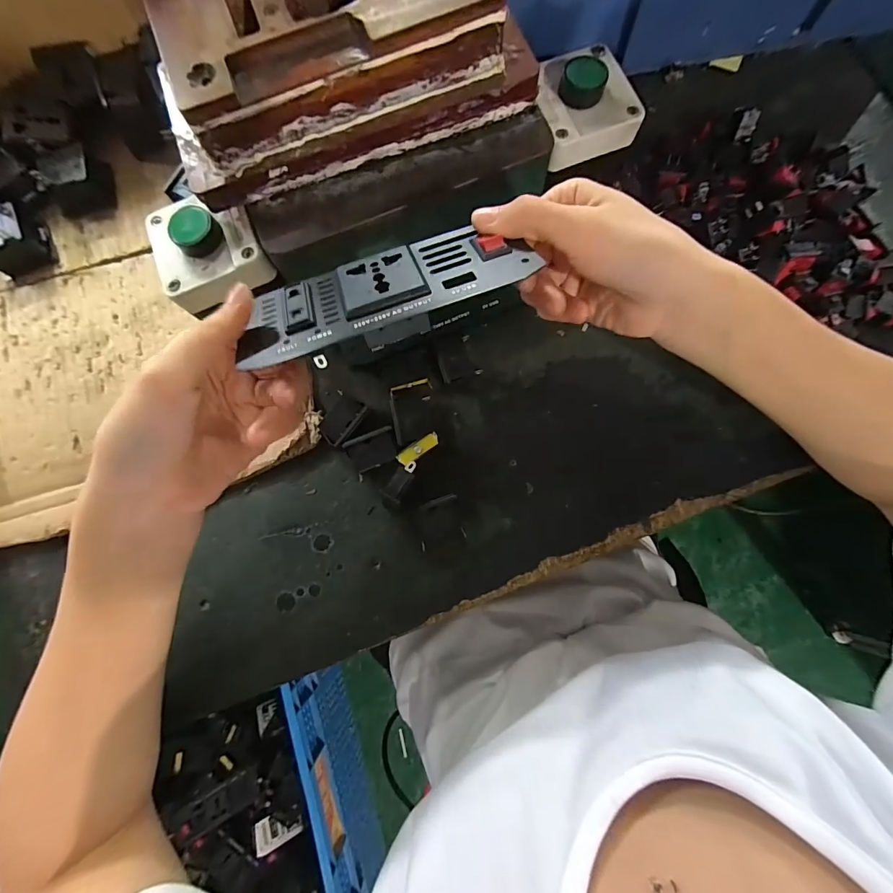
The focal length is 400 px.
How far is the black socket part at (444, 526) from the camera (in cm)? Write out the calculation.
Endpoints: (437, 497), (448, 546)
Real size ≈ 3.4 cm
Apparent size = √((448 - 437)² + (546 - 497)²) = 50 px
Distance = focal length × real size / apparent size = 400 × 3.4 / 50 = 27.2 cm
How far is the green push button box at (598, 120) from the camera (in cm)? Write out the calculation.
Endpoints: (605, 46), (551, 172)
Real size ≈ 9.0 cm
Apparent size = √((605 - 551)² + (172 - 46)²) = 137 px
Distance = focal length × real size / apparent size = 400 × 9.0 / 137 = 26.3 cm
